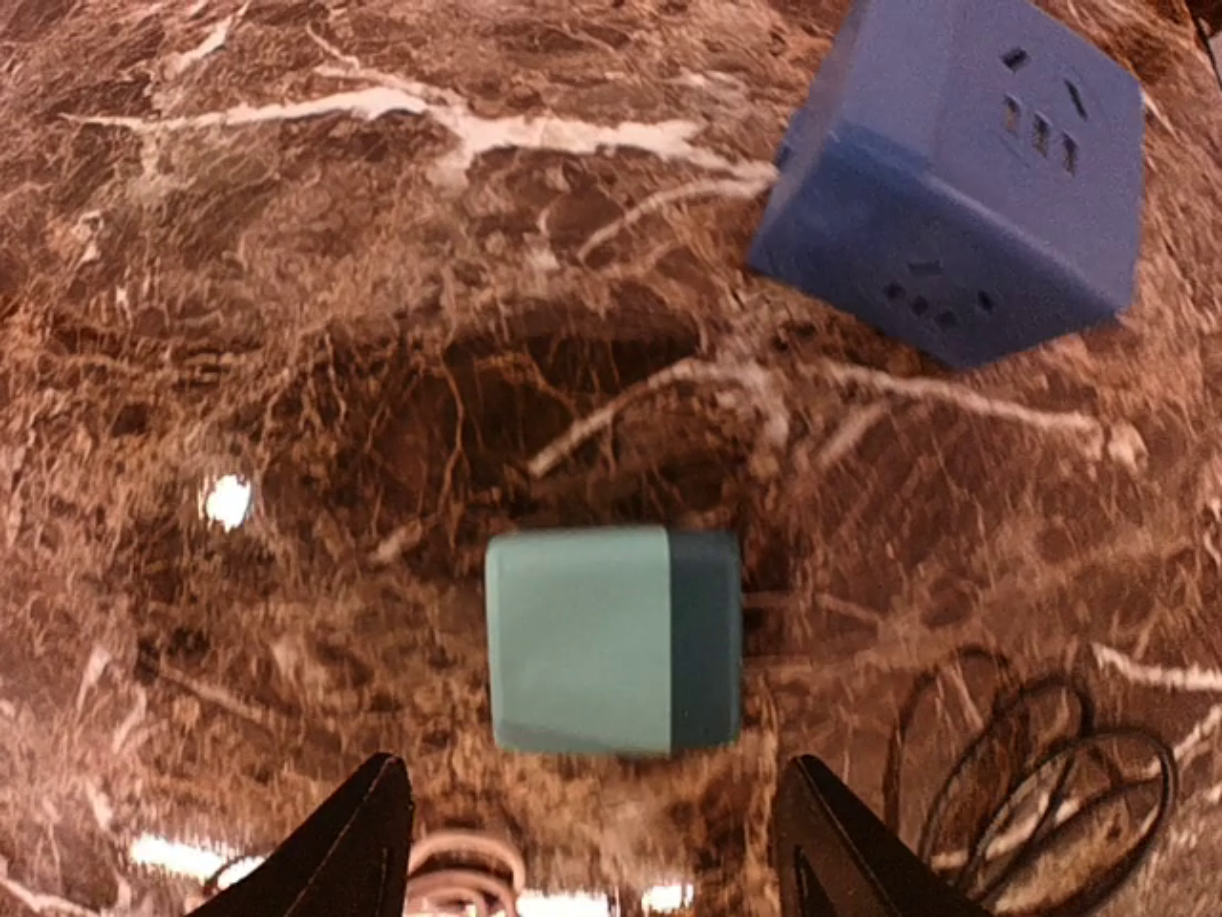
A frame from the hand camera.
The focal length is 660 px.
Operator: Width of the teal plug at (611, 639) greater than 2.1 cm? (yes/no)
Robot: yes
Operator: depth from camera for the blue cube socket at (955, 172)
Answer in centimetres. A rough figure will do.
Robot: around 8 cm
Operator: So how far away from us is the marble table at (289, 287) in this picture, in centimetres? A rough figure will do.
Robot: around 14 cm
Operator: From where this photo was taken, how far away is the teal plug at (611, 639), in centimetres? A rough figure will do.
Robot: around 11 cm
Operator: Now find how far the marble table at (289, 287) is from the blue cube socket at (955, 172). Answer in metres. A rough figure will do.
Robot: around 0.14 m
